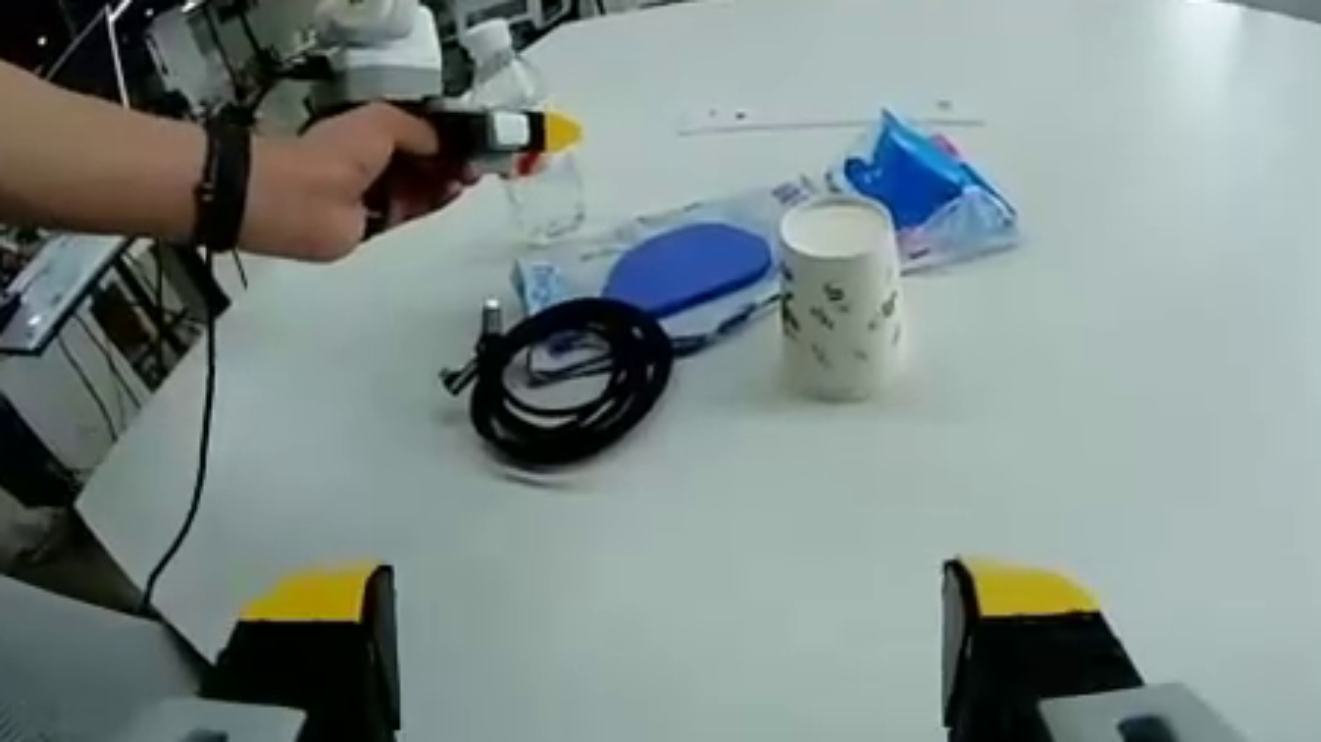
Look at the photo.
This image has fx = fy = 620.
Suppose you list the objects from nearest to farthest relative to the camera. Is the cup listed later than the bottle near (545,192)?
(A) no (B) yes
A
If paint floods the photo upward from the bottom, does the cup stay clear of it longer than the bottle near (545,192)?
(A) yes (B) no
B
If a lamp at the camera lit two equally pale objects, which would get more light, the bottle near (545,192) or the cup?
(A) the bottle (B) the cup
B
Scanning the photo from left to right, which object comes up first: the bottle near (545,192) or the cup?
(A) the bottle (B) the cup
A
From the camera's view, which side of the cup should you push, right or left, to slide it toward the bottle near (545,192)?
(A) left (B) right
B
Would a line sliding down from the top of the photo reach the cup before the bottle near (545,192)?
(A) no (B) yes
A
